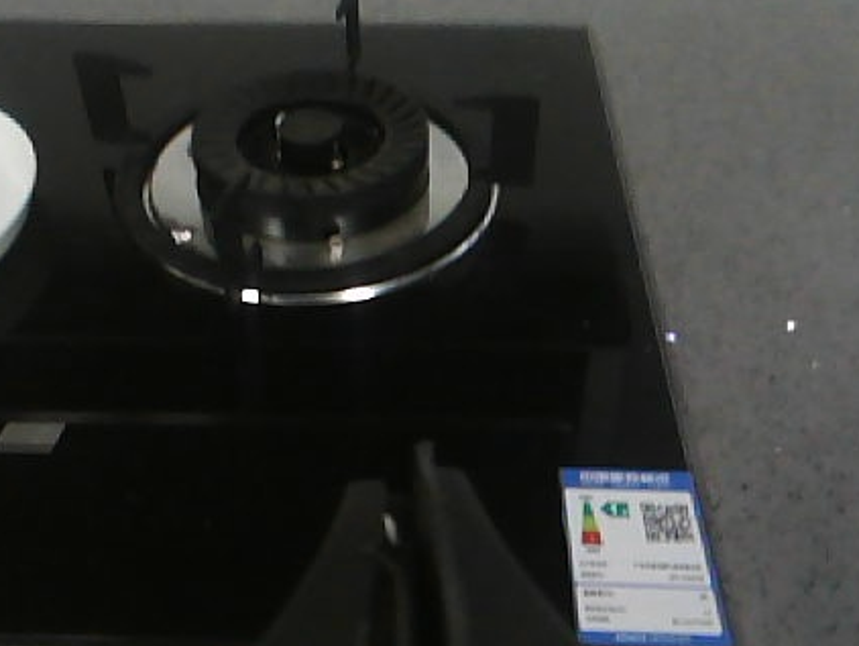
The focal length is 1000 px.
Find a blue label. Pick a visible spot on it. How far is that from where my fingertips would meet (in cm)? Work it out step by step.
Where the fingertips would meet: pixel (416, 555), depth ≈ 11.7 cm
Blue label: pixel (642, 559), depth ≈ 32.7 cm
Forward = object depth - fingertip depth = 32.7 - 11.7 = 21.0 cm
Right of the fingertips ≈ 7.9 cm
Down from the fingertips ≈ 5.9 cm
Total distance = √(forward² + right² + down²) = √(21.0² + 7.9² + 5.9²) = 23.2 cm
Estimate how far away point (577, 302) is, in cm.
41.9
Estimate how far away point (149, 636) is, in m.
0.31
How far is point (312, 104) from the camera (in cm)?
48.0
